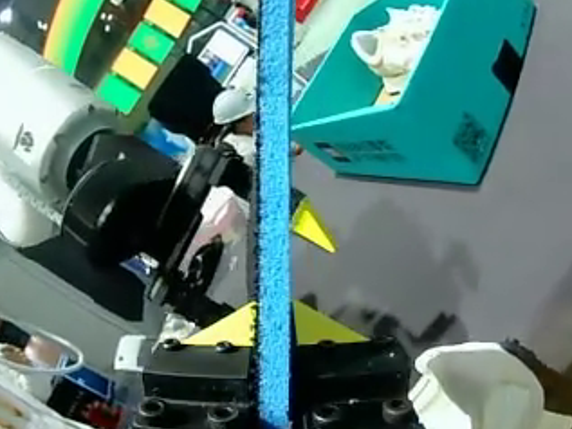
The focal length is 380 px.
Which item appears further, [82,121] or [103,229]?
[82,121]

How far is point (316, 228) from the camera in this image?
24.7 cm

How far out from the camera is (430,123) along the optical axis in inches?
13.83

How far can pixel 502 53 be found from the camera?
377 mm

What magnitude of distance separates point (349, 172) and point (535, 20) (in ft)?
1.311

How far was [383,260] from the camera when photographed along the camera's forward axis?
18.56 inches

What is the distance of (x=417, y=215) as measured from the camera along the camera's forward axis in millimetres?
456

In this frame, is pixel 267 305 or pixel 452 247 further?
pixel 452 247

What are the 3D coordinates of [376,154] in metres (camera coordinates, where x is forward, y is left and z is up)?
(0.489, -0.119, 0.078)

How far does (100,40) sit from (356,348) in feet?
26.882

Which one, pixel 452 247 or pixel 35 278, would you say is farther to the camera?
pixel 35 278

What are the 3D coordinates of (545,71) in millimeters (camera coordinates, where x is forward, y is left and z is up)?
(349, -307, 156)

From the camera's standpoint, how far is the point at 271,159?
0.072 m

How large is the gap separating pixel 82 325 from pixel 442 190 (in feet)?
16.927

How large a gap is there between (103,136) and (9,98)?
0.092 meters

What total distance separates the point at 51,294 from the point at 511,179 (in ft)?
17.310

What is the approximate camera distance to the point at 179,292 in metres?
0.280

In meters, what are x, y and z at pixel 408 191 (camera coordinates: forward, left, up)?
(0.497, -0.165, 0.028)

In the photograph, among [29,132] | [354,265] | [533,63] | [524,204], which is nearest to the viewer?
[29,132]

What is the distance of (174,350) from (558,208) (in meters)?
0.327

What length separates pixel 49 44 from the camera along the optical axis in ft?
19.118

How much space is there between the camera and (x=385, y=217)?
0.517m

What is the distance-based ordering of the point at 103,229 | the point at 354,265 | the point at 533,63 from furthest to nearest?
the point at 354,265, the point at 533,63, the point at 103,229
